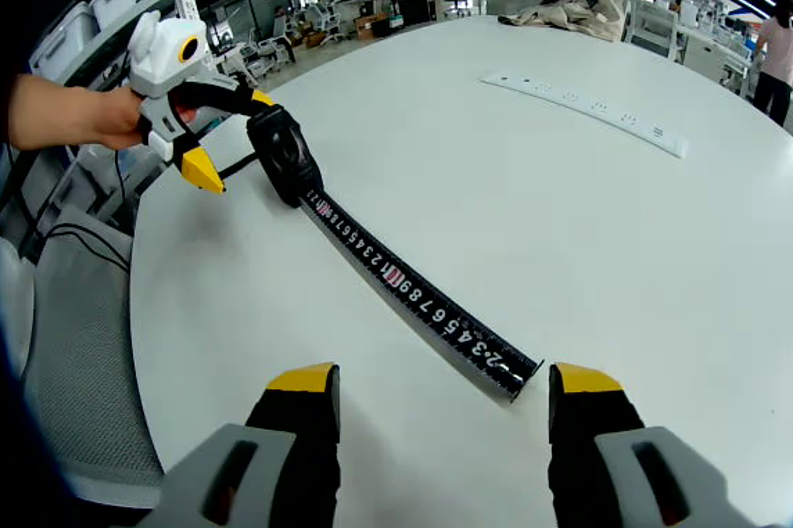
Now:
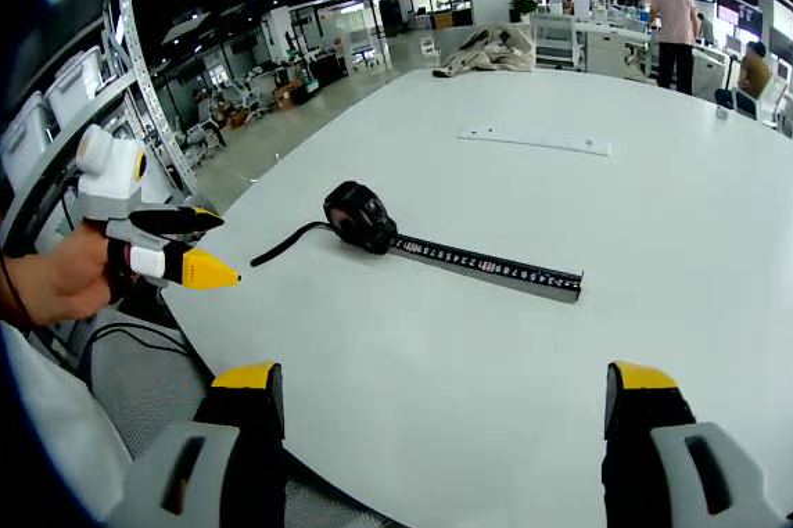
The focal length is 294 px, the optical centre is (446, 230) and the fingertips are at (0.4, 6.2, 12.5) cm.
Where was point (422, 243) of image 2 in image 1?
[335, 207]
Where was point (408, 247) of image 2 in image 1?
[319, 207]
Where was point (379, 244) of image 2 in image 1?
[289, 192]
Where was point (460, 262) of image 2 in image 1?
[362, 253]
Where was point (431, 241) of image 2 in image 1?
[346, 210]
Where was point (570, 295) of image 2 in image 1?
[500, 392]
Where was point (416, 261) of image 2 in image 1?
[319, 228]
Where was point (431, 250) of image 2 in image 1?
[340, 220]
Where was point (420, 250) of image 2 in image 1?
[329, 215]
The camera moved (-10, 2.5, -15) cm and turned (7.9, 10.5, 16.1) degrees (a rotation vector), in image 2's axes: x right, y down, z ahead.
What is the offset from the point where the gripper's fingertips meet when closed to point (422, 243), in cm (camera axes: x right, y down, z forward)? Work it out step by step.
Same point in image 1: (335, 207)
Lens distortion: small
With the camera's turn undone = (335, 207) rotated by (-7.9, -10.5, -16.1) degrees = (271, 290)
Shift in x = 271 - 422 = -151 px
Pixels from centre = 271 - 446 = -175 px
Depth = (focal length * move right - pixels from centre * move ahead) / shift = (294 * (-10) - (-175) * (-15)) / (-151) = (-2940 - 2625) / (-151) = -5565 / (-151) = 36.9 cm
Right of the camera = (x - centre x) * depth / focal length = (422 - 446) * 36.9 / 294 = -3.0 cm
Down from the camera = (y - centre y) * depth / focal length = (243 - 230) * 36.9 / 294 = 1.6 cm
Offset = (right, down, depth) - fingertips = (-3.0, 1.6, 36.9) - (0.4, 6.2, 12.5) = (-3.4, -4.6, 24.4) cm
Between the fingers? no
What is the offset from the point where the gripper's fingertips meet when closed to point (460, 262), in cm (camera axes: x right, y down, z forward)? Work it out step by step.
Same point in image 1: (362, 253)
Lens distortion: small
With the camera's turn undone = (362, 253) rotated by (-7.9, -10.5, -16.1) degrees = (314, 330)
Shift in x = 314 - 460 = -146 px
Pixels from centre = 314 - 446 = -132 px
Depth = (focal length * move right - pixels from centre * move ahead) / shift = (294 * (-10) - (-132) * (-15)) / (-146) = (-2940 - 1980) / (-146) = -4920 / (-146) = 33.7 cm
Right of the camera = (x - centre x) * depth / focal length = (460 - 446) * 33.7 / 294 = 1.6 cm
Down from the camera = (y - centre y) * depth / focal length = (262 - 230) * 33.7 / 294 = 3.7 cm
Offset = (right, down, depth) - fingertips = (1.6, 3.7, 33.7) - (0.4, 6.2, 12.5) = (1.2, -2.5, 21.2) cm
Between the fingers? no
